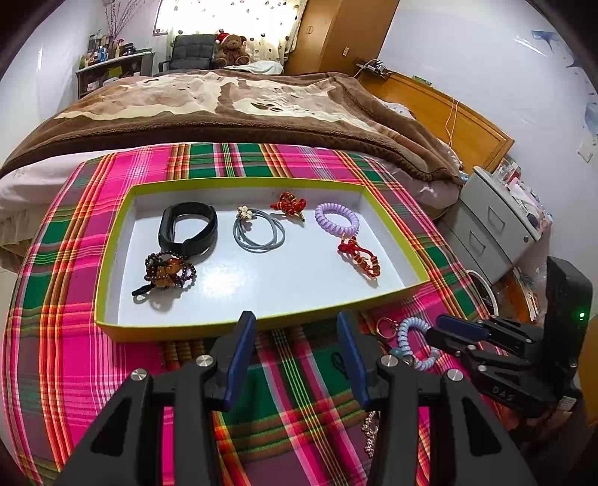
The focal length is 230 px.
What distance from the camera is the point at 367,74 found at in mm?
1449

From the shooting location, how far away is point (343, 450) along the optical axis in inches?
4.57

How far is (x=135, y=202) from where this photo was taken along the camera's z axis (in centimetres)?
19.0

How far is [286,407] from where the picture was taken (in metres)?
0.132

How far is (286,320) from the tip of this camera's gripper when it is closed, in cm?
2.2

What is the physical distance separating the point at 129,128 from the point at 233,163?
30.9 centimetres

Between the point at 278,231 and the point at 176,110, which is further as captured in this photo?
the point at 176,110

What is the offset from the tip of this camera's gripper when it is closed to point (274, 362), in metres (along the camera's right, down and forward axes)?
(-0.014, 0.040, 0.021)

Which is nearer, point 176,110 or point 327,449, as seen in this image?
point 327,449

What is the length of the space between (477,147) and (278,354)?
141.8cm

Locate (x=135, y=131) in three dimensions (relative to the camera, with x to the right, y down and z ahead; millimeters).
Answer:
(-339, -266, 345)

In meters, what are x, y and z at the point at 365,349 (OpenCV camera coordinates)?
(0.028, 0.037, 0.084)

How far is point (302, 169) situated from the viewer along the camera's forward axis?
1.083ft

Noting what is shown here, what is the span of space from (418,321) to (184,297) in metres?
0.213

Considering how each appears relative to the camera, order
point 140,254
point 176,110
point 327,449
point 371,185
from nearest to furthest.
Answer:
1. point 327,449
2. point 140,254
3. point 371,185
4. point 176,110

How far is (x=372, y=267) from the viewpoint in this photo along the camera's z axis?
220 millimetres

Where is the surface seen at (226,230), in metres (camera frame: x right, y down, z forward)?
(-0.067, -0.026, 0.214)

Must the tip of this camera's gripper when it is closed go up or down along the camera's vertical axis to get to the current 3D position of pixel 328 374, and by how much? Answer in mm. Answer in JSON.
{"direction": "down", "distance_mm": 52}

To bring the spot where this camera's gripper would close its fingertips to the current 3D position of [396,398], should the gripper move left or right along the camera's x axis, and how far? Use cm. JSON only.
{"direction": "right", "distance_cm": 3.2}

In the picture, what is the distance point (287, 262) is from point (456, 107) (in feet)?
4.983

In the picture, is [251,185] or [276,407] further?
[251,185]

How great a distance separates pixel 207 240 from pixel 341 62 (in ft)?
6.848

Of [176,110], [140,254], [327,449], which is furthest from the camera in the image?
[176,110]

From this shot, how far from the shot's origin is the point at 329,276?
8.32 inches

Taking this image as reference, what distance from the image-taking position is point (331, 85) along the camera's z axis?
129.0cm

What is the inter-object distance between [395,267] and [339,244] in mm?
70

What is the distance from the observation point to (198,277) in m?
0.175
